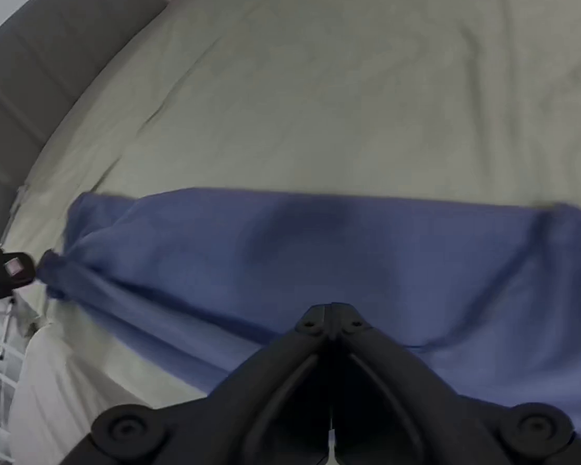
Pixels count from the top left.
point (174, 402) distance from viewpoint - 22 cm
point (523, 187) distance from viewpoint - 18 cm
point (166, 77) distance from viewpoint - 47 cm
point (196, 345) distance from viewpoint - 22 cm
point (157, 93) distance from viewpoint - 45 cm
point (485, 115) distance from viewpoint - 22 cm
